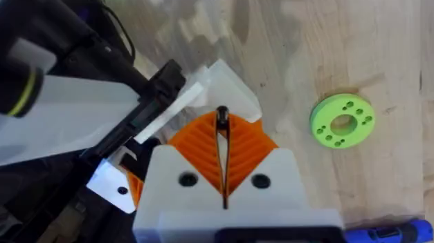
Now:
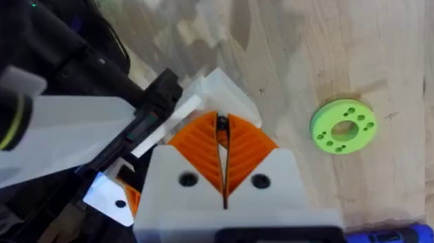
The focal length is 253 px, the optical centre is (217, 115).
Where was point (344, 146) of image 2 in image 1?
[343, 140]
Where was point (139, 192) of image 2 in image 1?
[142, 179]
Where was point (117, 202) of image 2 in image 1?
[119, 189]
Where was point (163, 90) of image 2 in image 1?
[166, 78]
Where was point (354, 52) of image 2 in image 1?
[352, 47]
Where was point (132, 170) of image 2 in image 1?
[135, 158]
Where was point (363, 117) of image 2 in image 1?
[362, 111]
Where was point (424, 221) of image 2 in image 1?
[423, 217]
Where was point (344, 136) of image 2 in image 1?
[343, 130]
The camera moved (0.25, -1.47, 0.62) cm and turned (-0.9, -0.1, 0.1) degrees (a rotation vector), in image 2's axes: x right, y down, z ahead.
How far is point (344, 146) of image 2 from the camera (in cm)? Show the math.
In image 1: (343, 140)
Lens distortion: small
Without the rotation = (343, 140) rotated by (0.9, 0.1, -0.1) degrees = (343, 136)
Parallax in y = 136 − 146 = -10 px
Pixels from centre = 136 − 115 = 21 px
Depth = (focal length × move down − pixels from centre × move ahead) / parallax = (253 × (-1.47) − 21 × 0.62) / (-10) = (-371.91 − 13.02) / (-10) = -384.93 / (-10) = 38.5 cm
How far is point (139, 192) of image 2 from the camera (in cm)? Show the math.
In image 1: (142, 179)
Lens distortion: small
Without the rotation = (142, 179) rotated by (0.9, 0.1, -0.1) degrees = (143, 175)
Parallax in y = 175 − 192 = -17 px
Pixels from centre = 175 − 115 = 60 px
Depth = (focal length × move down − pixels from centre × move ahead) / parallax = (253 × (-1.47) − 60 × 0.62) / (-17) = (-371.91 − 37.2) / (-17) = -409.11 / (-17) = 24.1 cm
